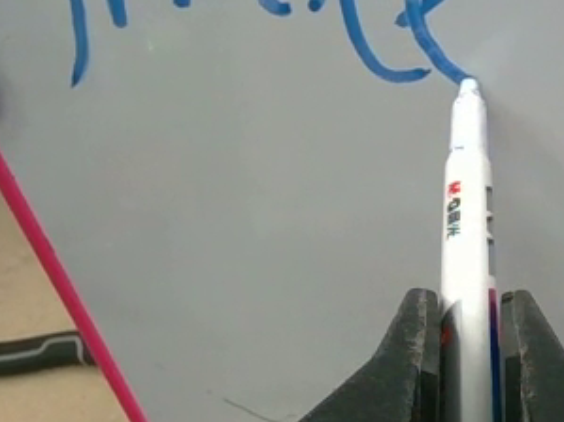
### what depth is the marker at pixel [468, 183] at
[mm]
157

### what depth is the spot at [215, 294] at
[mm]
247

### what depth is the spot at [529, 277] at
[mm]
210

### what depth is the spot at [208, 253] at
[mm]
239

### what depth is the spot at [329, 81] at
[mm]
199

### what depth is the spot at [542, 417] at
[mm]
82

